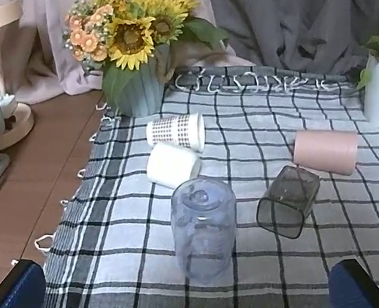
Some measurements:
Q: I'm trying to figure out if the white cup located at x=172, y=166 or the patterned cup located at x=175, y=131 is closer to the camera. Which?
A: The white cup.
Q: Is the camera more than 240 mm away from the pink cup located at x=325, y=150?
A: Yes.
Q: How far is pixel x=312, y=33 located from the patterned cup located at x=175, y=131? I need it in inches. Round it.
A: Around 16 in.
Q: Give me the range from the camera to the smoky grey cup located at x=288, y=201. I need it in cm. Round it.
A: Around 49 cm.
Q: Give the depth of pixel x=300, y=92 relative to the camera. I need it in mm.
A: Around 807 mm.
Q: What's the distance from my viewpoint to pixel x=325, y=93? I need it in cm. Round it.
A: Around 80 cm.
